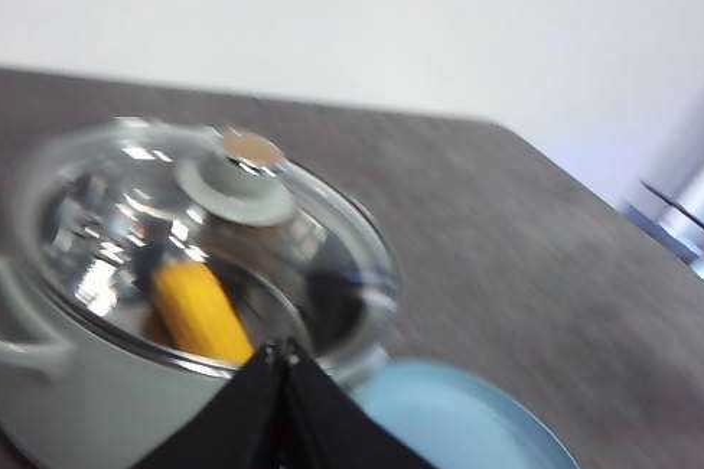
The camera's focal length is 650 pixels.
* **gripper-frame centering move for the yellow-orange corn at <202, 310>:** 0.050 metres to the left, then 0.124 metres down
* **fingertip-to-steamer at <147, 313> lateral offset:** 0.090 metres to the left
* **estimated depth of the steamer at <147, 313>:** 0.441 metres
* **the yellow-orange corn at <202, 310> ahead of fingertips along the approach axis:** 0.257 metres
